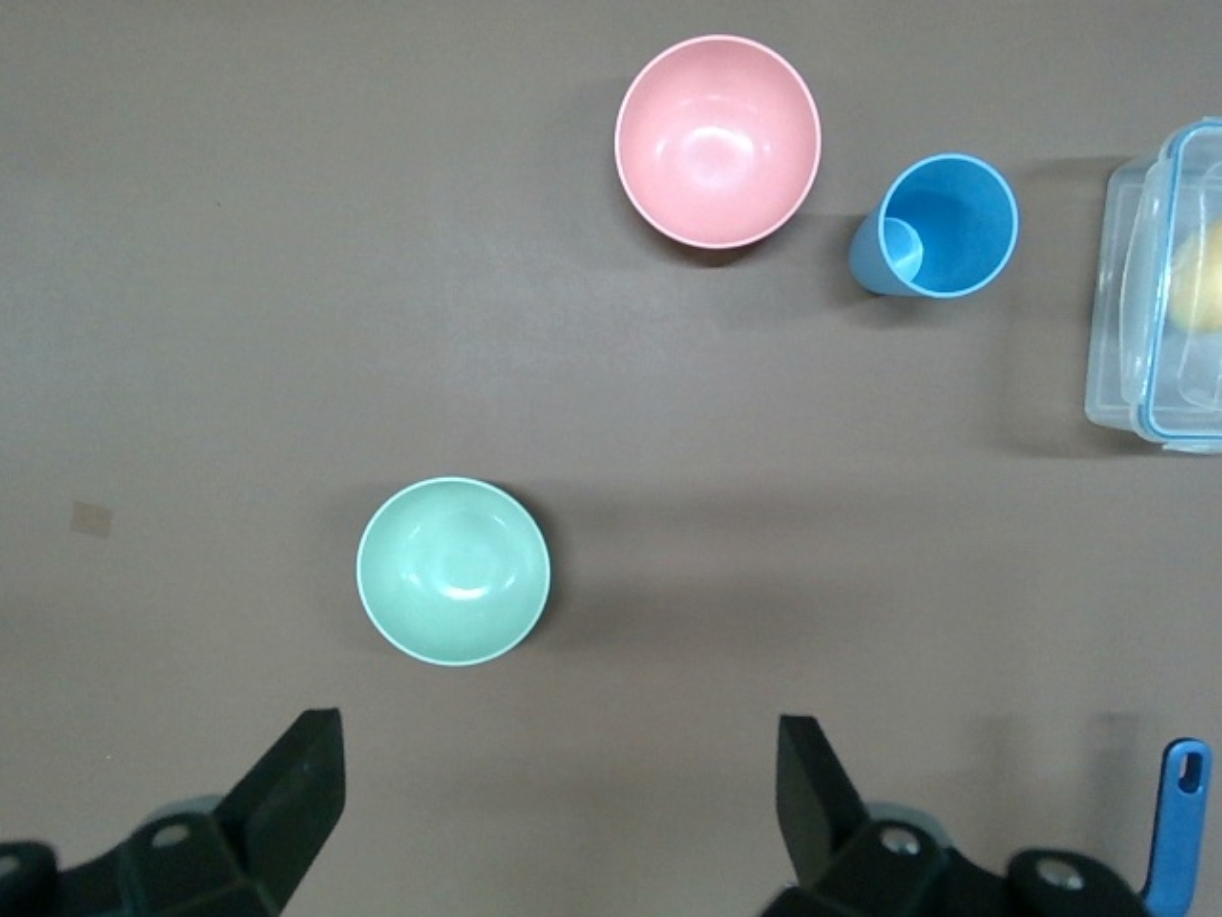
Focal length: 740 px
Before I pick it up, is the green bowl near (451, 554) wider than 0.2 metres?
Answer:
No
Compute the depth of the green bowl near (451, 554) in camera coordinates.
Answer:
Roughly 0.56 metres from the viewpoint.
